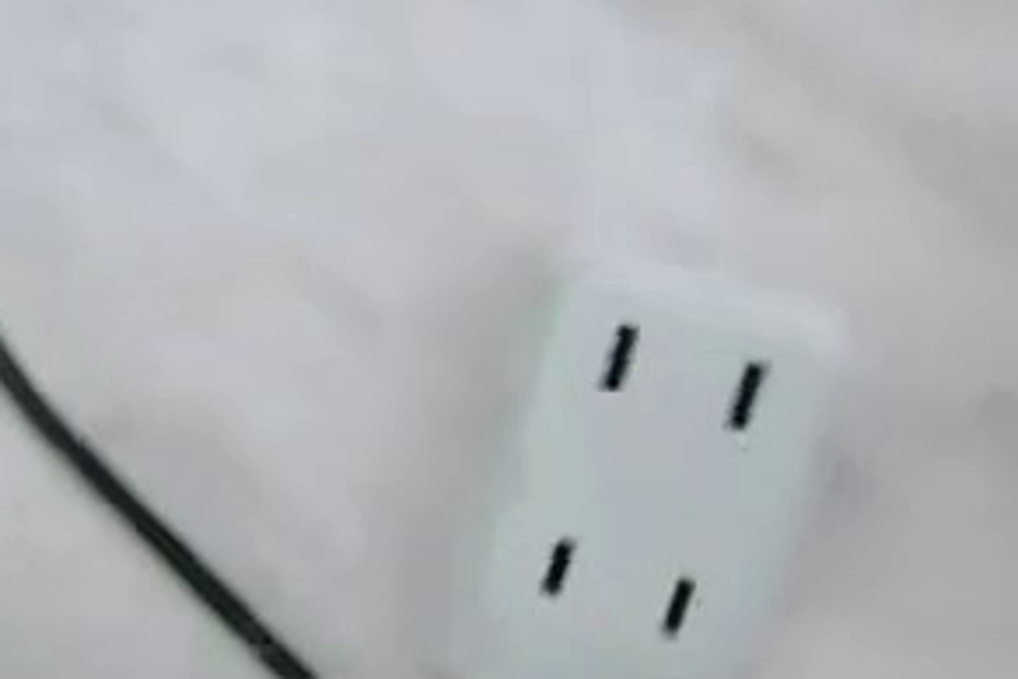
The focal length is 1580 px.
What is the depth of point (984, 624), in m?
0.163
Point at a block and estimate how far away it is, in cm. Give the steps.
Position in the image: (648, 509)
Edge pixels: (498, 483), (782, 583)
Span in pixels = sqrt((782 - 498)^2 + (583 - 483)^2) = 301 px
Physical span: about 3.1 cm
Distance = focal length * physical span / span in pixels = 1580 * 3.1 / 301 = 16.3 cm
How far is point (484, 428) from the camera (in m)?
0.169
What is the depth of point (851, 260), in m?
0.158
